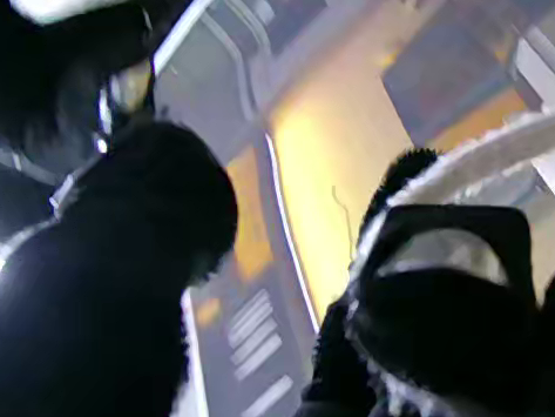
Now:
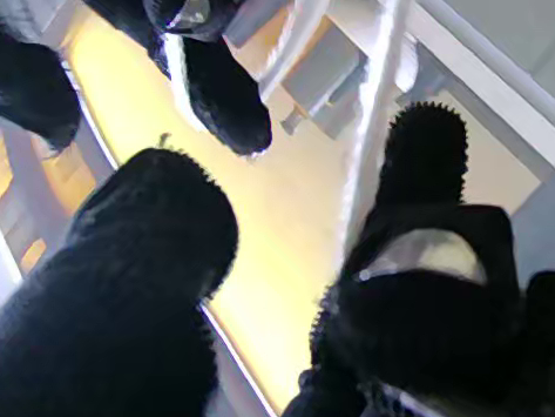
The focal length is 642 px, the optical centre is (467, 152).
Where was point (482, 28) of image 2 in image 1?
out of view
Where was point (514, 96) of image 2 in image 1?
out of view
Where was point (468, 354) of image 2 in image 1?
on the gripper
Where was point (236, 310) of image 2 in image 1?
out of view
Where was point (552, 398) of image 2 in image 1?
on the gripper
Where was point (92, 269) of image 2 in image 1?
on the gripper
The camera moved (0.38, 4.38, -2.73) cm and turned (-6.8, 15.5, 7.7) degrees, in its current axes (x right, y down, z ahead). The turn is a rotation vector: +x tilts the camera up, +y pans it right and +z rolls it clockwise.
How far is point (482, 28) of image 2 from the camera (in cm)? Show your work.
In image 1: out of view, so can't triangulate
Depth by eye ≈ 56.3 cm
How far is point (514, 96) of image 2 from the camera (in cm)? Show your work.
In image 1: out of view, so can't triangulate
Depth by eye ≈ 53.5 cm
